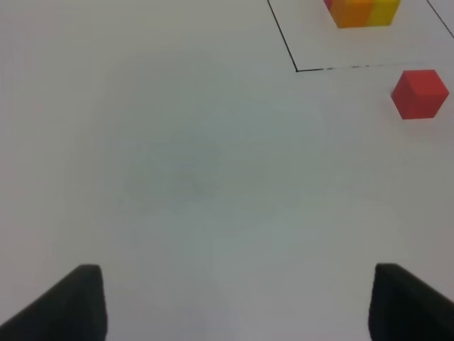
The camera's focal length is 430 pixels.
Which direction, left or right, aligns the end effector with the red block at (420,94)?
right
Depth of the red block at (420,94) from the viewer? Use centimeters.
47.2 centimeters
